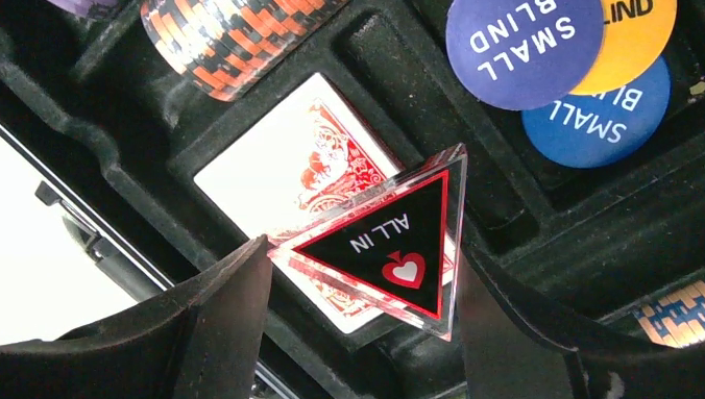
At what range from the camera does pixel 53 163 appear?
15.5 cm

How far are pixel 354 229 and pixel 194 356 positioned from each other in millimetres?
62

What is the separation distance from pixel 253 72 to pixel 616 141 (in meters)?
0.126

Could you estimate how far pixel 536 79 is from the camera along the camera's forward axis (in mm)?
141

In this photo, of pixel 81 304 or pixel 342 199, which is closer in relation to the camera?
pixel 342 199

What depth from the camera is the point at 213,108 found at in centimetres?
16.8

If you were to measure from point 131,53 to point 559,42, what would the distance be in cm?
14.4

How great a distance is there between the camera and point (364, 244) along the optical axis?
13.9 centimetres

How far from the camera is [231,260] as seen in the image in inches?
4.83

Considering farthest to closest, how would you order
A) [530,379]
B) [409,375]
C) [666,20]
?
[409,375]
[666,20]
[530,379]

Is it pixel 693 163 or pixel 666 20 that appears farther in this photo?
pixel 693 163

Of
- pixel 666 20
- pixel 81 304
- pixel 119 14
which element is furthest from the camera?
pixel 81 304

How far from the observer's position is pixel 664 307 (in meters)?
0.163

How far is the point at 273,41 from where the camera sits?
5.31 inches

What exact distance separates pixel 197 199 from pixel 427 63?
0.327 feet

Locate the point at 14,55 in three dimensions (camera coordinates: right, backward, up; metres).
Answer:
(-0.110, -0.152, 0.047)

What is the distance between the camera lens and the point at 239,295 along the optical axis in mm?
114

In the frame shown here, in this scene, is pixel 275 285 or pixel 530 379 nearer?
pixel 530 379

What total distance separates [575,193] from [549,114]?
0.102ft

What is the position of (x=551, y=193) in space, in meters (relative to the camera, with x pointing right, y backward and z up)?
(0.075, -0.166, 0.002)

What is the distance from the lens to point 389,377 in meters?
0.211

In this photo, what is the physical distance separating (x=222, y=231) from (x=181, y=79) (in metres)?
0.059

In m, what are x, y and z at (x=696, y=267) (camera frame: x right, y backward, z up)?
(0.129, -0.161, -0.026)
